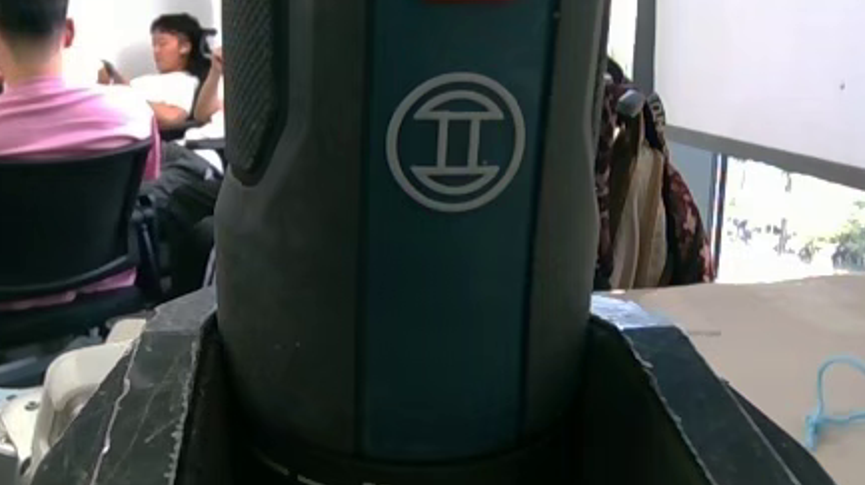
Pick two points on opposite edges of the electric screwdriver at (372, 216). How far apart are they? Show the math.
Physical size ≈ 3.5 cm
Edge pixels: (216, 216), (596, 218)
Size in pixels = √((596 − 216)² + (218 − 216)²) = 380 px
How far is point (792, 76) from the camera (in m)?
1.144
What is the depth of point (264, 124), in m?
0.067
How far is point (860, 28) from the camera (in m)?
1.007
